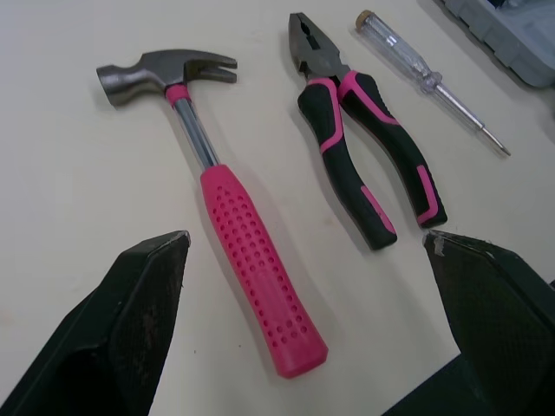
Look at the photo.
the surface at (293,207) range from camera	18 centimeters.
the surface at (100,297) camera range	6 centimeters.
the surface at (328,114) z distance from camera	18 centimeters.
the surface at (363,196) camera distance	17 centimeters.
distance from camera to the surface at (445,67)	23 centimeters.
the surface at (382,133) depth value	19 centimeters.
